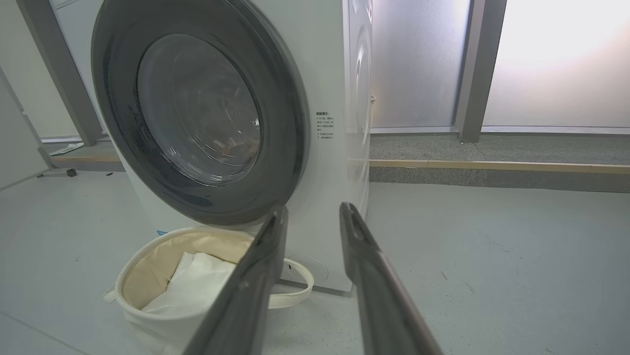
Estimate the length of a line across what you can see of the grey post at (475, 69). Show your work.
Actual span ≈ 12.2 cm
Endpoints: (463, 68), (492, 72)
Span in pixels = √((492 − 463)² + (72 − 68)²) = 29 px
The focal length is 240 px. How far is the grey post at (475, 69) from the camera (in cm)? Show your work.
Depth = focal length × actual span / span in pixels = 240 × 12.2 / 29 = 101.0 cm
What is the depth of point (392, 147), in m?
1.23
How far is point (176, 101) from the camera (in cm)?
56.6
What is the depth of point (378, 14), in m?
1.10
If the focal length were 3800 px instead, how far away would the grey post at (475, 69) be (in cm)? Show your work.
Depth = focal length × actual span / span in pixels = 3800 × 12.2 / 29 = 1598.6 cm
